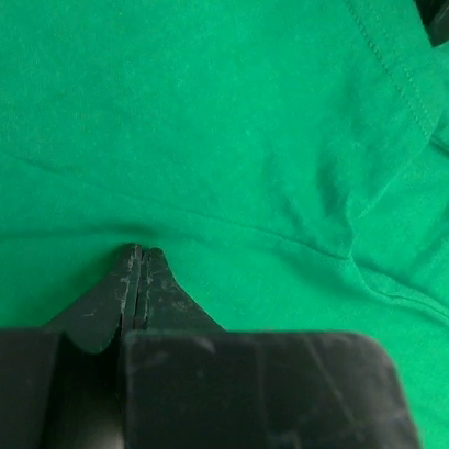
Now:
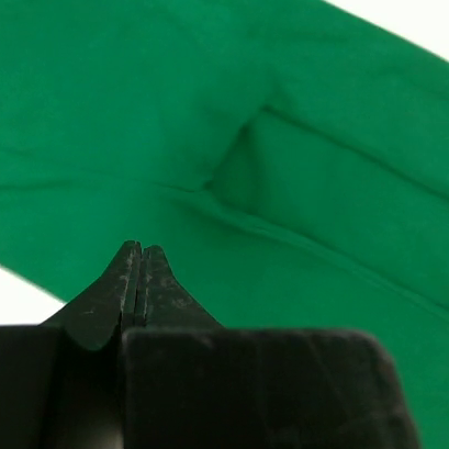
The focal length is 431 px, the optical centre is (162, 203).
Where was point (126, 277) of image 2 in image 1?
on the gripper
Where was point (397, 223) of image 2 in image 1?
[395, 99]
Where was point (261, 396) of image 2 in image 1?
on the gripper
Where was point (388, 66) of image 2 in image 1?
out of view
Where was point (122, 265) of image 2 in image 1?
on the gripper
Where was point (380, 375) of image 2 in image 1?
on the gripper
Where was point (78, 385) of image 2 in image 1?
on the gripper
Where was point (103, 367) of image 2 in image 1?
on the gripper
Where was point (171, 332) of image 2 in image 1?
on the gripper
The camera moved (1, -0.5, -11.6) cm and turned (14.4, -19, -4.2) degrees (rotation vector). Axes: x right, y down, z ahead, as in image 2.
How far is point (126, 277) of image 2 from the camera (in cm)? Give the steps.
In image 1: it moves with the camera, so can't triangulate
Depth ≈ 10.7 cm
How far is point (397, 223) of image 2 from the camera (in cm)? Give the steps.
In image 1: (395, 99)
Lens distortion: small
Without the rotation = (395, 99) rotated by (-14.4, 19, 4.2) degrees = (625, 224)
Parallax in x = 625 - 397 = 228 px
Pixels from centre = 625 - 162 = 463 px
Depth = (focal length · move right - pixels from centre · move ahead) / parallax = (431 · 1 - 463 · (-11.6)) / 228 = (431 - (-5370.8)) / 228 = 5801.8 / 228 = 25.4 cm
